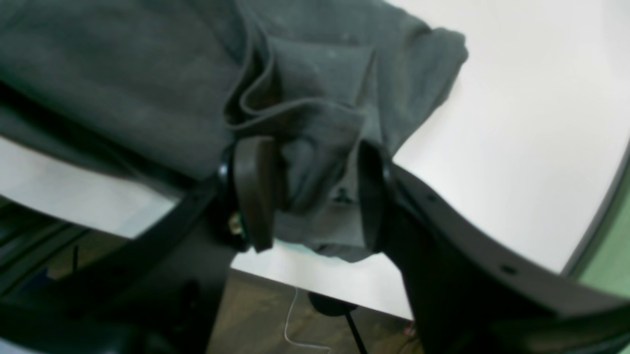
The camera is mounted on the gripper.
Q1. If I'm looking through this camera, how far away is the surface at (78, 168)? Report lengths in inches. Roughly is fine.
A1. 6 in

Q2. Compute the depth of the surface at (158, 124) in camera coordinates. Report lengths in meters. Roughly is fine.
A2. 0.13 m

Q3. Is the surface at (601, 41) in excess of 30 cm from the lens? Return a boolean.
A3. False

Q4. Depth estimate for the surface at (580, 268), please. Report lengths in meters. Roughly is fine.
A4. 0.23 m

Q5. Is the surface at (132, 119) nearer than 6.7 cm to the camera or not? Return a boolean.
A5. False

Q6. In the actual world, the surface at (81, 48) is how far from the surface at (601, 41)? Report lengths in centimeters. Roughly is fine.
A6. 32 cm

